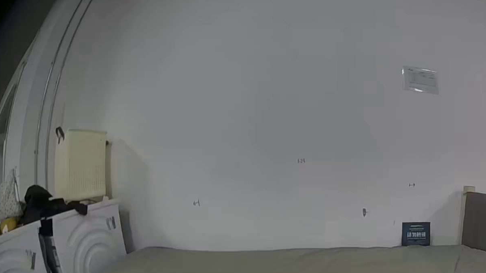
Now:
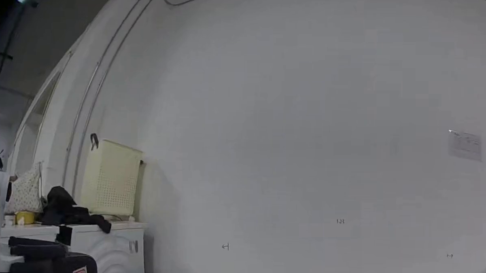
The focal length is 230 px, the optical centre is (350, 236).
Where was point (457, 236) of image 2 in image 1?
[417, 165]
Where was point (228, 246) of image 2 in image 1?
[199, 202]
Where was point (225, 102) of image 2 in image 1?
[180, 68]
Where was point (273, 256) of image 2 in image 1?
[241, 203]
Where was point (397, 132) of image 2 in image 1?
[350, 71]
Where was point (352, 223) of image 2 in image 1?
[312, 161]
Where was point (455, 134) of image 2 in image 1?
[409, 69]
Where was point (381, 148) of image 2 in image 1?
[335, 88]
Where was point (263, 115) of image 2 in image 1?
[218, 72]
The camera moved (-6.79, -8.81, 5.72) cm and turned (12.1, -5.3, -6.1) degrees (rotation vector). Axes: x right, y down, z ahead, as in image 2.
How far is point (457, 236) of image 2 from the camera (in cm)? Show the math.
Same point in image 1: (417, 165)
Lens distortion: too large to triangulate
Depth by eye ≈ 116.3 cm
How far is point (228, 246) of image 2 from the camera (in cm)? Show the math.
Same point in image 1: (199, 202)
Lens distortion: too large to triangulate
Depth by eye ≈ 117.3 cm
